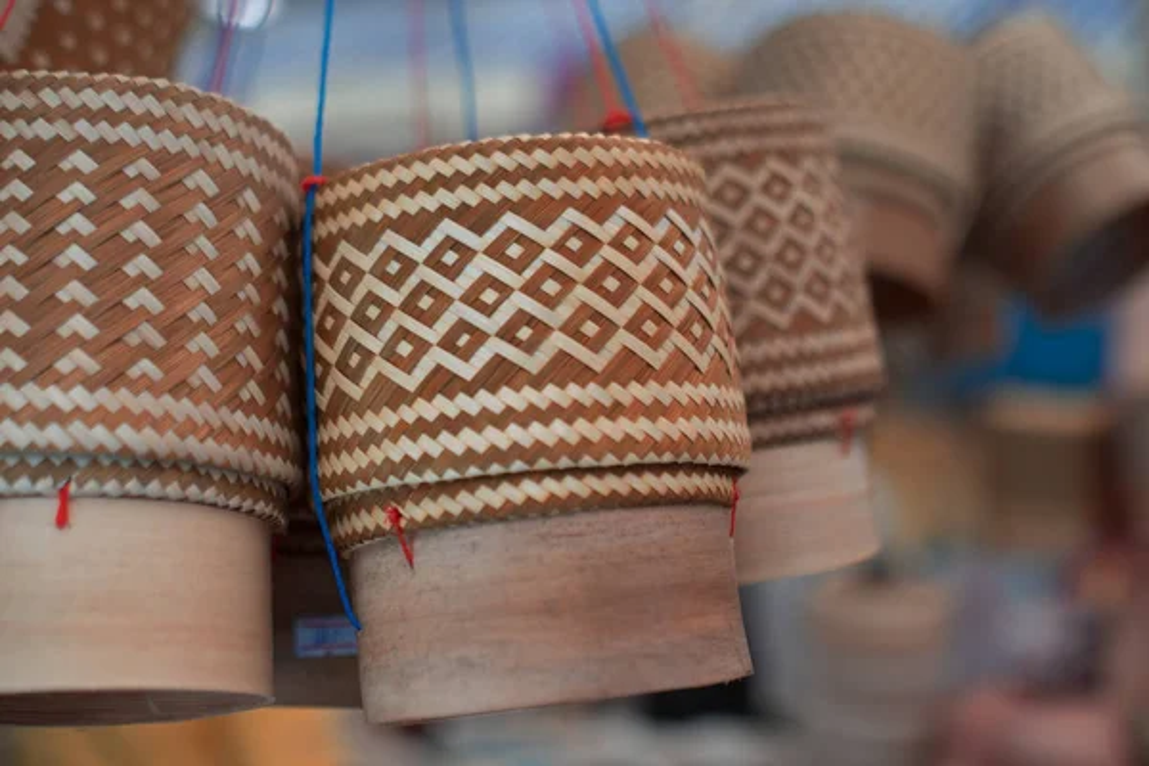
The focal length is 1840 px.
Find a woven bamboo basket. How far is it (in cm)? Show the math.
Pixel: (529, 424)
Edge pixels: (506, 142), (552, 699)
Apparent size = √((552 − 506)² + (699 − 142)²) = 559 px
True size ≈ 14.5 cm
Depth = focal length × true size ÷ apparent size = 1840 × 14.5 ÷ 559 = 47.7 cm
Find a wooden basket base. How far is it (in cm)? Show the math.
Pixel: (548, 613)
Edge pixels: (360, 636), (736, 590)
Apparent size = √((736 − 360)² + (636 − 590)²) = 379 px
True size ≈ 9.8 cm
Depth = focal length × true size ÷ apparent size = 1840 × 9.8 ÷ 379 = 47.6 cm
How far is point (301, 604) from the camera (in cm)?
57.3
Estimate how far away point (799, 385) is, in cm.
58.5
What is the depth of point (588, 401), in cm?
46.9
